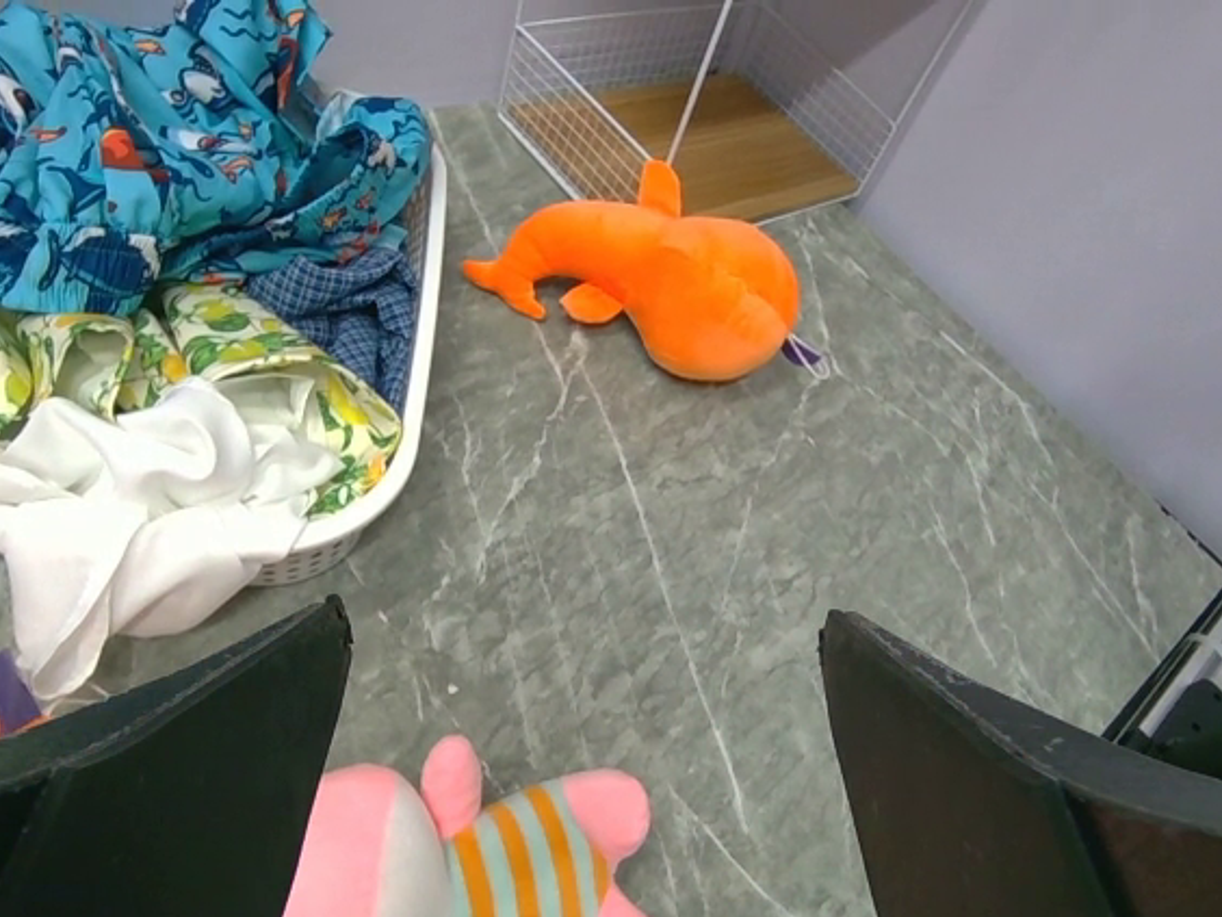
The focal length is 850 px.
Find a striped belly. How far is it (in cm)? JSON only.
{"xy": [529, 883], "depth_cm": 34.6}
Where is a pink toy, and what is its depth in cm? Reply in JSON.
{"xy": [430, 900], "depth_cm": 32.4}
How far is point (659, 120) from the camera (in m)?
0.787
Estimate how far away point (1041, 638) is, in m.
0.590
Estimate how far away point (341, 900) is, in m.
0.304
